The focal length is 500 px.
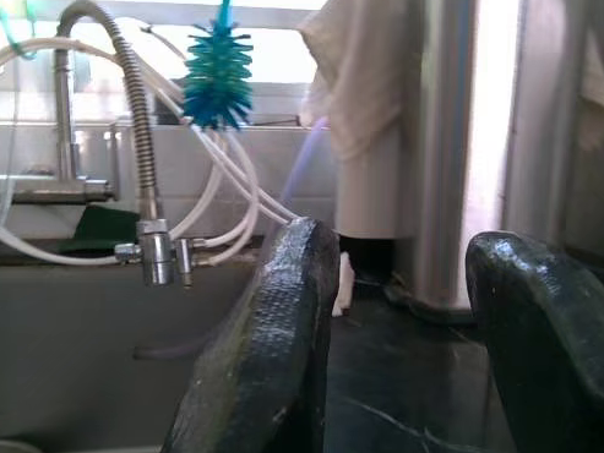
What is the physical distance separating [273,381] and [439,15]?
327 mm

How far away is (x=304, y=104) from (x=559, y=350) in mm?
505

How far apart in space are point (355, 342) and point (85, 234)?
34.4 cm

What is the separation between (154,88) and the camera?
42.8 cm

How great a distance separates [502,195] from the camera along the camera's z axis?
320 mm

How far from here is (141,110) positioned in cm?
38.5

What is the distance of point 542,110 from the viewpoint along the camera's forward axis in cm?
31.2

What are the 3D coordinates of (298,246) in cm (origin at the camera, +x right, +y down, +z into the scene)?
(-0.1, 0.3, 8.4)

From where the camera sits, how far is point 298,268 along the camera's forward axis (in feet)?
0.25

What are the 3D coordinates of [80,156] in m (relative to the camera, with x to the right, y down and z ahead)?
(-0.226, -0.073, 0.513)

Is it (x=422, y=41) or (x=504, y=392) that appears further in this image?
(x=422, y=41)

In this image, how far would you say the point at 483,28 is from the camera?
30.8cm

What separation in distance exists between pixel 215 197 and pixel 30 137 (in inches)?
7.93

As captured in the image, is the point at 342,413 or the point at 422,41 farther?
the point at 422,41

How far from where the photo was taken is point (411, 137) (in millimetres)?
364

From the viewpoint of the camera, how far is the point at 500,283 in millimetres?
81

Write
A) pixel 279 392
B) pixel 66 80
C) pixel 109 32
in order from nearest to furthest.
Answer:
pixel 279 392, pixel 109 32, pixel 66 80

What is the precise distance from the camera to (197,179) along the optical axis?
21.71 inches

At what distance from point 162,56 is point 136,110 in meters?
0.17

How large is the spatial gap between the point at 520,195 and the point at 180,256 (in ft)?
0.85

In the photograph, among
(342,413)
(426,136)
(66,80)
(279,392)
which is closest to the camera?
(279,392)

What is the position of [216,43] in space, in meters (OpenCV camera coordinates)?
(-0.069, -0.147, 0.396)
